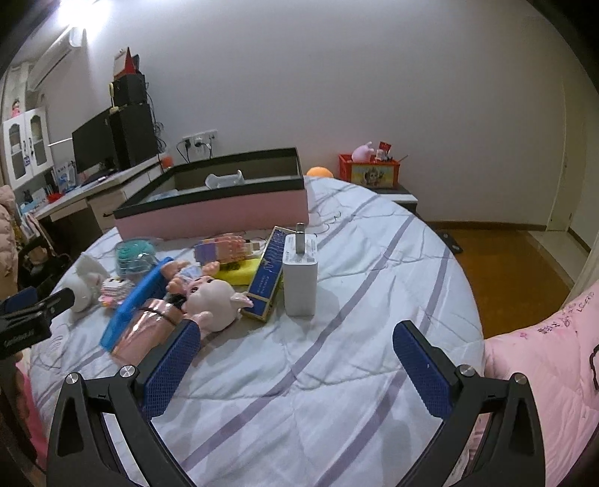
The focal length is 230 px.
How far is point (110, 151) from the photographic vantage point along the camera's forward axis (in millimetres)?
1027

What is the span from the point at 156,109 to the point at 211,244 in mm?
1515

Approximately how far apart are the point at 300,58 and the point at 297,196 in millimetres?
1258

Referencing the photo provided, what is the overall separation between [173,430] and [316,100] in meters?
1.437

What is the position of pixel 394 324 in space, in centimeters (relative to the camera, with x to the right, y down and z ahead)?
(7.0, 4.8, 14.8)

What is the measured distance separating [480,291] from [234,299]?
143.7 centimetres

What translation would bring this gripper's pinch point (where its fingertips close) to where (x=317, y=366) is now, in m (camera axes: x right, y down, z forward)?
(0.013, 0.030, 0.000)

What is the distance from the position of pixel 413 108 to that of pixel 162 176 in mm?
1455

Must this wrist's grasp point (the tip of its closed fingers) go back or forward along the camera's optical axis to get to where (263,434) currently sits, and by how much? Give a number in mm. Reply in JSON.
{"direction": "back", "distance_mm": 34}

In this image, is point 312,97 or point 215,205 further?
point 312,97

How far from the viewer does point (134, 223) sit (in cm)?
26.5

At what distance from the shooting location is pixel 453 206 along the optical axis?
1475mm

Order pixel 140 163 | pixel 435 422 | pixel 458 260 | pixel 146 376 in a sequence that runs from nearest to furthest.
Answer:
pixel 146 376, pixel 435 422, pixel 140 163, pixel 458 260

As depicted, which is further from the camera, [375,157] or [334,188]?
[375,157]

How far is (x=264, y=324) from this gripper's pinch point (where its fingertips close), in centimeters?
4.2

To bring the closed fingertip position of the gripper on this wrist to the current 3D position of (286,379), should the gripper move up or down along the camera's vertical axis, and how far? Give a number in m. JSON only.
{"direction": "down", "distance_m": 0.037}

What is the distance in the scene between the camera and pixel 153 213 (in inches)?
10.16

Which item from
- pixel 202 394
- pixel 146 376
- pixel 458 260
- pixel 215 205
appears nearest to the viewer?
pixel 146 376

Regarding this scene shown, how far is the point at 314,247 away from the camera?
0.521 feet

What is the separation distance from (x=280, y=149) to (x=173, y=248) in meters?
0.292

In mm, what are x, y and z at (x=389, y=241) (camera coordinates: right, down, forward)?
(102, -16, 233)

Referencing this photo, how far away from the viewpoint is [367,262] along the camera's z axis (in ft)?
0.685

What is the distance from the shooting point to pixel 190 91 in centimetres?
102.7

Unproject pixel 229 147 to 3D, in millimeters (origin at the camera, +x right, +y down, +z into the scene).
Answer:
(-401, -667, 1266)

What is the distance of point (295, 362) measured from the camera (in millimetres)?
134

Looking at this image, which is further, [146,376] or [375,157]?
[375,157]

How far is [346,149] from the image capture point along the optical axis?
4.207 feet
